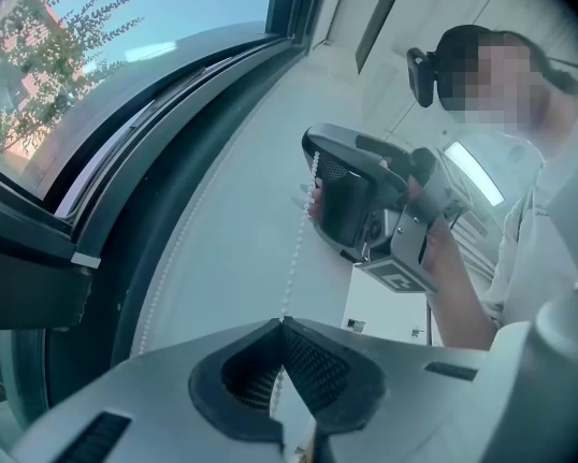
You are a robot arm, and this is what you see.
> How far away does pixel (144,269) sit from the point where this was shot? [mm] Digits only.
124
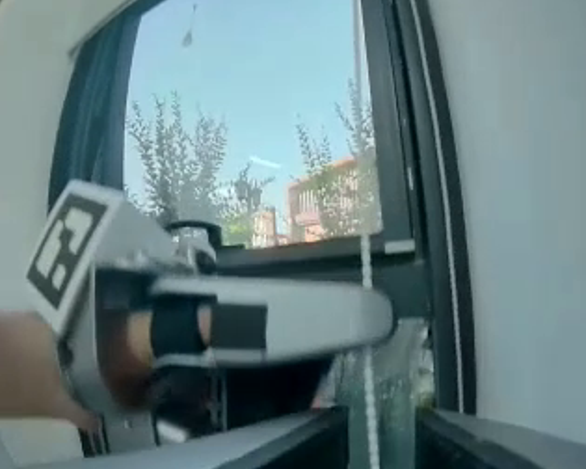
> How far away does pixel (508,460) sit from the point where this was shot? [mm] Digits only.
41
